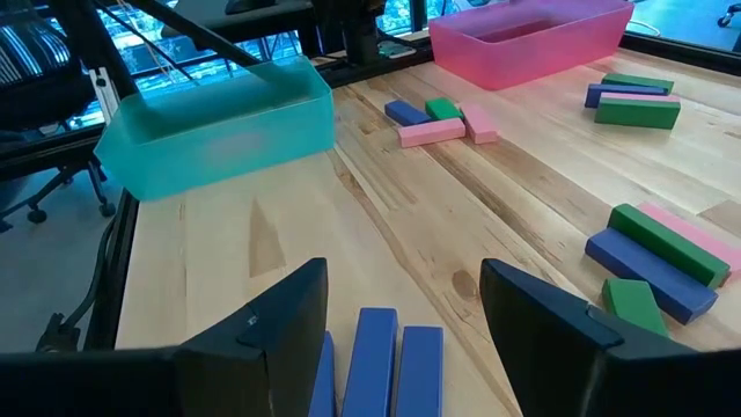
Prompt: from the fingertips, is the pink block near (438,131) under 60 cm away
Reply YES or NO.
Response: YES

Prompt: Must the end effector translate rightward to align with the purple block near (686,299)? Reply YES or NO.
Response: YES

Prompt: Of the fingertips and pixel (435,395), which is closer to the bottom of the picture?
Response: pixel (435,395)

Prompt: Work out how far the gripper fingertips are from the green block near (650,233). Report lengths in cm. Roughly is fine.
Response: 23 cm

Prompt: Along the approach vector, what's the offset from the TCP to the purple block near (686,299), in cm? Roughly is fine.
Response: 10 cm

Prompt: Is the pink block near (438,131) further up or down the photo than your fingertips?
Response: up

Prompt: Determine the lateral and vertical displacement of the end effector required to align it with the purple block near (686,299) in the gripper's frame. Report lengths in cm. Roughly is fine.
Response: right 18 cm; down 8 cm

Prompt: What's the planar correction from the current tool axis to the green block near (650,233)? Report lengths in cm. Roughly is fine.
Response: right 18 cm; down 5 cm

